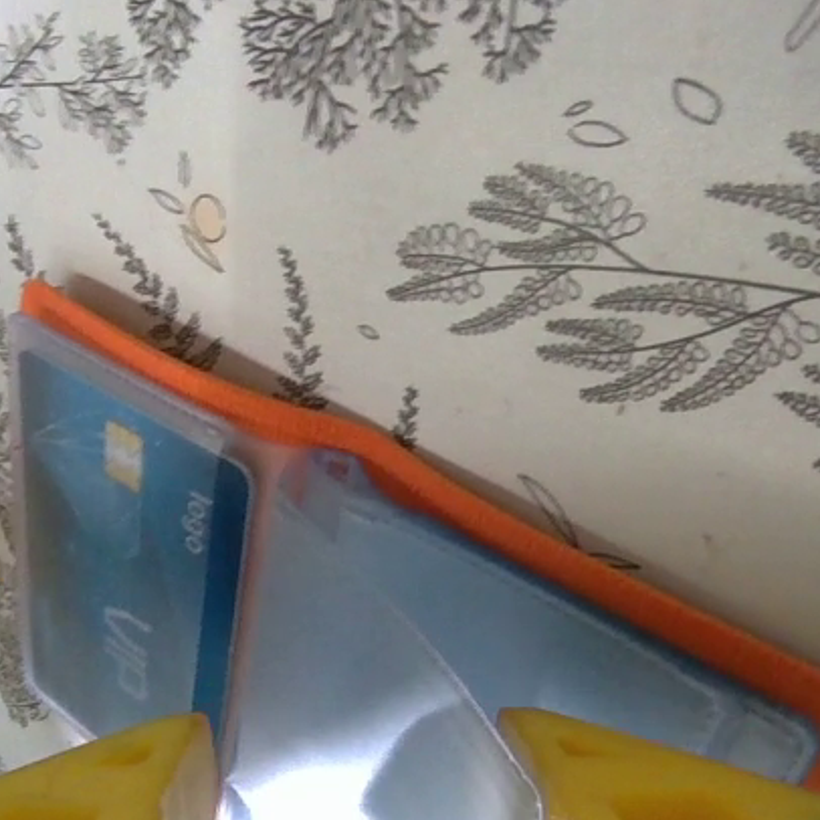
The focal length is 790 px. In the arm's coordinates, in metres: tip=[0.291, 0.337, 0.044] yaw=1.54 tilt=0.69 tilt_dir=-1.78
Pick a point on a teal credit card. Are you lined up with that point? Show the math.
Teal credit card: at (134, 509)
Spot straight below the gripper: (450, 665)
Offset right in the image ≈ -0.058 m
Offset up in the image ≈ 0.010 m
Image right, in the arm's axes = (cos(yaw), sin(yaw)) = (cos(1.54), sin(1.54)) = (0.031, 1.000)
Image up, in the arm's axes = (-sin(yaw), cos(yaw)) = (-1.000, 0.031)
Move = offset right * image right + offset up * image up = -0.058 * (0.031, 1.000) + 0.010 * (-1.000, 0.031) = (-0.012, -0.058) m
New position = tip + move = (0.291, 0.337) + (-0.012, -0.058) = (0.279, 0.279) m
Length of the move = sqrt((-0.012)^2 + (-0.058)^2) = 0.059 m
Lined up (within 0.02 m)? 0.059 >= 0.02, so no
